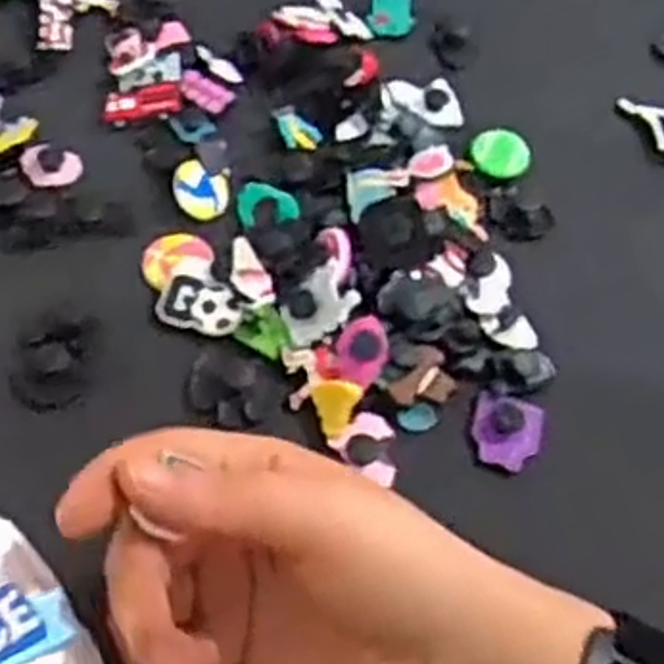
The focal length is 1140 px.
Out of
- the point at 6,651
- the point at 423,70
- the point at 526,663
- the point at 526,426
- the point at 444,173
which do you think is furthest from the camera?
the point at 423,70

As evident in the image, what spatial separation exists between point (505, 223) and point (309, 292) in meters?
0.100

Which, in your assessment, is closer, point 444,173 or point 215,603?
point 215,603

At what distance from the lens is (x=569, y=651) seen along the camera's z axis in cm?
31.6

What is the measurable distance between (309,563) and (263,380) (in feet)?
0.385

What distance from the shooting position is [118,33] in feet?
1.641

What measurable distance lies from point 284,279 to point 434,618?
0.542 ft

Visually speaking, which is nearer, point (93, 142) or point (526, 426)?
point (526, 426)

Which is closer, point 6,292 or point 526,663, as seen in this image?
point 526,663

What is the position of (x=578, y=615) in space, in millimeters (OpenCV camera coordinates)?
(68, 78, 327)

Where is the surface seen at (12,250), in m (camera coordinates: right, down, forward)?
(-0.125, -0.032, 0.435)

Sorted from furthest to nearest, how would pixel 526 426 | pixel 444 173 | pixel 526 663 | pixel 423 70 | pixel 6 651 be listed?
1. pixel 423 70
2. pixel 444 173
3. pixel 526 426
4. pixel 526 663
5. pixel 6 651

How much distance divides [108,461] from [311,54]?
0.862ft

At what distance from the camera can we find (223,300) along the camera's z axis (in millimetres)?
422

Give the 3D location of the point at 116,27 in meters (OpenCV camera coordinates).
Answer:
(-0.097, -0.137, 0.503)

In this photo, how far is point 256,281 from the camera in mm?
422

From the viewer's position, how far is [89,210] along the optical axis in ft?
1.463

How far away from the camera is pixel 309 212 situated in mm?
449

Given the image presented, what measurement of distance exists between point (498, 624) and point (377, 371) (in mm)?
127

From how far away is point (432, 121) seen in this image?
498 millimetres

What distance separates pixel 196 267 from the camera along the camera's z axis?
0.428 meters

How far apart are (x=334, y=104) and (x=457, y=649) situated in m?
0.258

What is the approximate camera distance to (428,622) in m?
0.305
